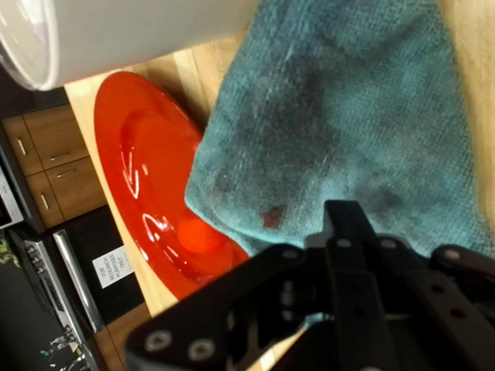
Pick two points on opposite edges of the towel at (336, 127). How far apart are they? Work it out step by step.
Actual size ≈ 12.7 cm
Edges: (207, 126), (468, 130)
Size in pixels = √((468 − 207)² + (130 − 126)²) = 261 px
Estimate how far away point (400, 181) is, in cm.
16.6
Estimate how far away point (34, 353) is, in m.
2.663
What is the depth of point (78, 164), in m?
2.376
